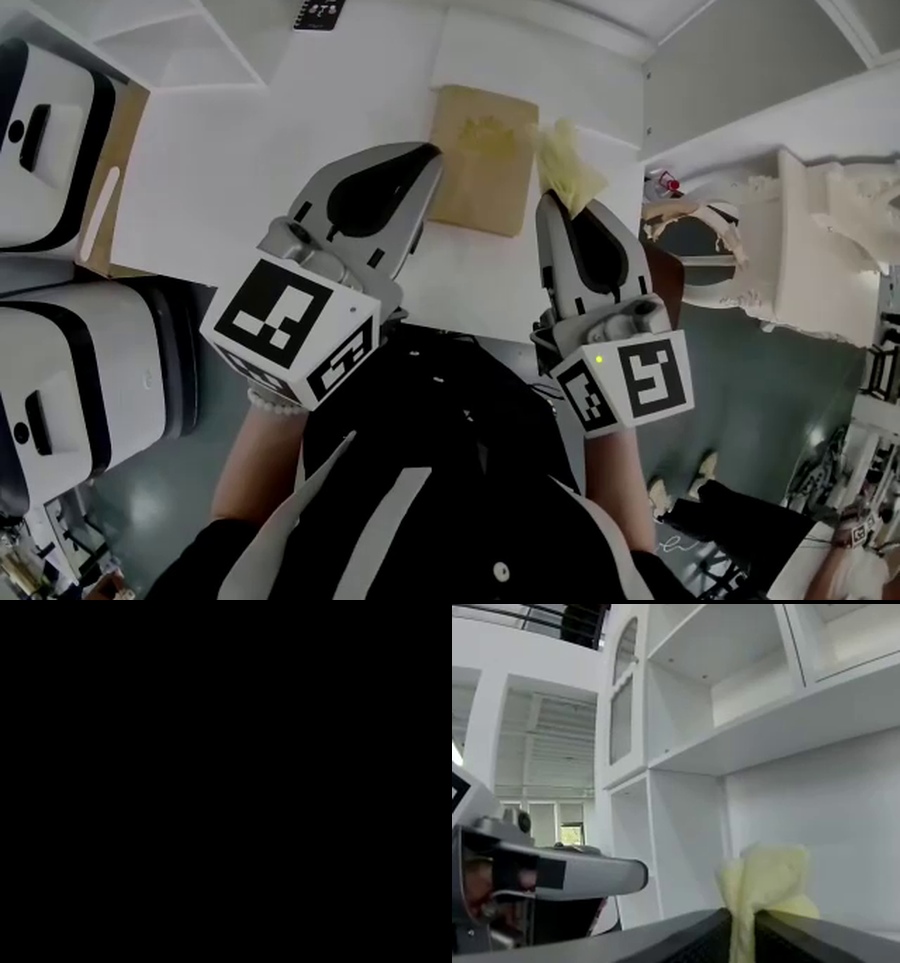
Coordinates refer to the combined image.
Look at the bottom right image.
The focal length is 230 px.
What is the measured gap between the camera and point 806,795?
499 mm

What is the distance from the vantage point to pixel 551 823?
18.853 ft

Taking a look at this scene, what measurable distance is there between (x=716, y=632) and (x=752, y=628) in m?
0.091

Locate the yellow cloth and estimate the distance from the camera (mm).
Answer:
(760,873), 97 mm

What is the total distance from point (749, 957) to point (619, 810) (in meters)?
0.746

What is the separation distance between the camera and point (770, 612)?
1.497 ft

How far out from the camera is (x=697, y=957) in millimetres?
73

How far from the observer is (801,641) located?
26.9 centimetres

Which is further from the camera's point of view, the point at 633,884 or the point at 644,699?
the point at 644,699

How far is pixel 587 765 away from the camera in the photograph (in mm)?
4261

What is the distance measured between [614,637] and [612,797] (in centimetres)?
64.6

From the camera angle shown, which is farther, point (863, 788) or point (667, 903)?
point (667, 903)

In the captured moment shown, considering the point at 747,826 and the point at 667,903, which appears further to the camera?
the point at 747,826

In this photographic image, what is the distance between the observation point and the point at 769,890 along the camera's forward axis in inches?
3.66

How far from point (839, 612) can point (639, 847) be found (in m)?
0.907

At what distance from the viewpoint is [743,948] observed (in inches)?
3.53

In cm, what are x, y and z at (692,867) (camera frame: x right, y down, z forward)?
(3.6, 21.9, 59.0)

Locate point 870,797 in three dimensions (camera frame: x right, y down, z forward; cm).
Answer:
(39.8, 2.7, 37.3)
